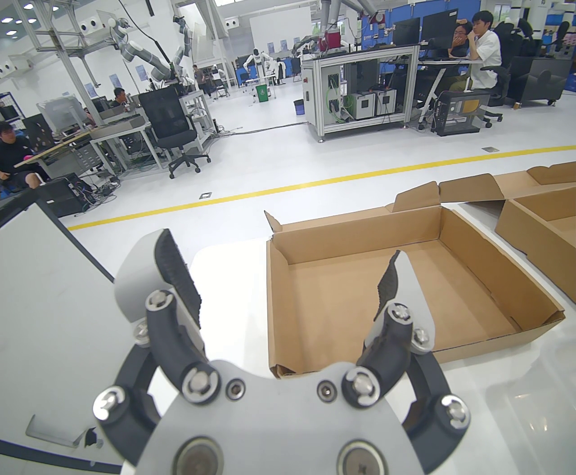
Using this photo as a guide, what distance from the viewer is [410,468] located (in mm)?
44

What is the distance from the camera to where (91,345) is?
452 mm

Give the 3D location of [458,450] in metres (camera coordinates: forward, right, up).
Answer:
(0.184, 0.174, -0.206)

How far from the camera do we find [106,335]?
1.630 ft

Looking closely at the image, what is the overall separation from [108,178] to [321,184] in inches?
138.32

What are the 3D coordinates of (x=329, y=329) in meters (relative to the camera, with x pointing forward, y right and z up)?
(0.301, 0.069, -0.127)

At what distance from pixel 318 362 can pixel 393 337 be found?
0.759 ft

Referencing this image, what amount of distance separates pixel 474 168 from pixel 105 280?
8.880 feet

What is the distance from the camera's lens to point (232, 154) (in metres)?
3.137

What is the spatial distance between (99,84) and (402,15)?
4.872m

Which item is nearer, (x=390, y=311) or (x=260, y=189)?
(x=390, y=311)

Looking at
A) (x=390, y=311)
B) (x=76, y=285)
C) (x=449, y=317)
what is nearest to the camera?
(x=390, y=311)

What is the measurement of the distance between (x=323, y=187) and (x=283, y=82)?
5683 mm

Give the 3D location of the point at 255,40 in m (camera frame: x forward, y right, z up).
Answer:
(5.367, -0.663, 5.244)

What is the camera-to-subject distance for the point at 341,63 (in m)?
2.435

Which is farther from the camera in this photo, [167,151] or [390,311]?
[167,151]

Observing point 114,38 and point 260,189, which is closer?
point 260,189

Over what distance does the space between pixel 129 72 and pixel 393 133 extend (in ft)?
13.706

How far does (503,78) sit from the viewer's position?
239.7cm

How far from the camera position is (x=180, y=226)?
1961 millimetres

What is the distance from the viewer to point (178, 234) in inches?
74.05

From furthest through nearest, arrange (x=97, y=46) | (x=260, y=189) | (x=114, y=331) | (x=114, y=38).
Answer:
(x=97, y=46) > (x=114, y=38) > (x=260, y=189) > (x=114, y=331)

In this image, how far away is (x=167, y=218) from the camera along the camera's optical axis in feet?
6.915
